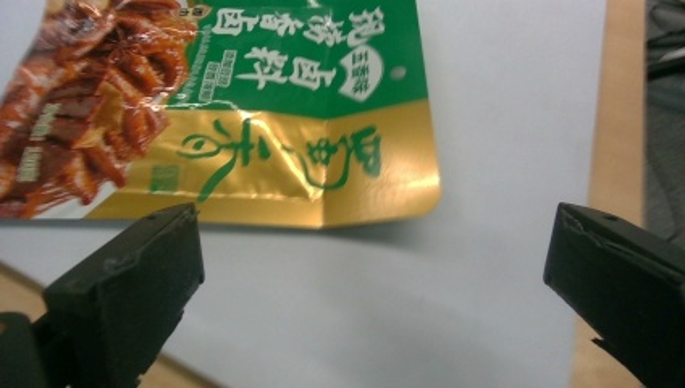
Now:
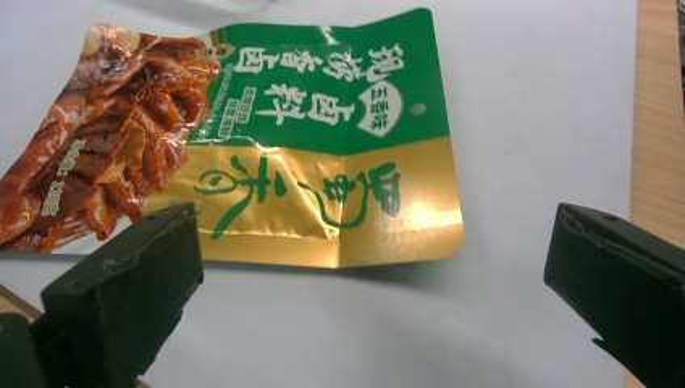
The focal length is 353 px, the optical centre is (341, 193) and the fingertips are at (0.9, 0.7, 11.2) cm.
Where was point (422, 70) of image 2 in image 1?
[402, 35]
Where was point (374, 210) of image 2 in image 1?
[355, 172]
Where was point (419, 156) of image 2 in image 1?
[399, 119]
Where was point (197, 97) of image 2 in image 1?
[175, 60]
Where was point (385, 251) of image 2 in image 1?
[366, 210]
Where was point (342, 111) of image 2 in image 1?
[323, 76]
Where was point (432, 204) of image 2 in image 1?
[410, 165]
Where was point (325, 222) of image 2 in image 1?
[309, 184]
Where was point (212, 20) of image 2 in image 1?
out of view
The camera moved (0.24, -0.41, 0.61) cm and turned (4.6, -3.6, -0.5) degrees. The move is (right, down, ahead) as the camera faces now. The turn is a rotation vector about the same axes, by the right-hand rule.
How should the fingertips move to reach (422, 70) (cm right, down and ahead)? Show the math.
Match in image 1: (402, 35)
Lens distortion: small
Corrected for the turn = (402, 35) rotated by (-4.6, 3.6, 0.5) degrees = (424, 67)
Shift in y = 67 − 70 = -3 px, too small to triangulate
Estimated depth ≈ 19.4 cm
Right of the camera = (x − centre x) × depth ÷ focal length = (422 − 341) × 19.4 ÷ 353 = 4.5 cm
Down from the camera = (y − centre y) × depth ÷ focal length = (70 − 193) × 19.4 ÷ 353 = -6.8 cm
Offset = (right, down, depth) − fingertips = (4.5, -6.8, 19.4) − (0.9, 0.7, 11.2) = (3.6, -7.5, 8.2) cm
Would closing now pinch that exact spot? no
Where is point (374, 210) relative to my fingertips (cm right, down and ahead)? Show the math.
Match in image 1: (355, 172)
Lens distortion: small
Corrected for the turn = (355, 172) rotated by (-4.6, 3.6, 0.5) degrees = (377, 201)
Shift in y = 201 − 210 = -9 px, too small to triangulate
Estimated depth ≈ 15.8 cm
Right of the camera = (x − centre x) × depth ÷ focal length = (374 − 341) × 15.8 ÷ 353 = 1.5 cm
Down from the camera = (y − centre y) × depth ÷ focal length = (210 − 193) × 15.8 ÷ 353 = 0.8 cm
Offset = (right, down, depth) − fingertips = (1.5, 0.8, 15.8) − (0.9, 0.7, 11.2) = (0.6, 0.1, 4.6) cm
Would closing now pinch that exact spot? no
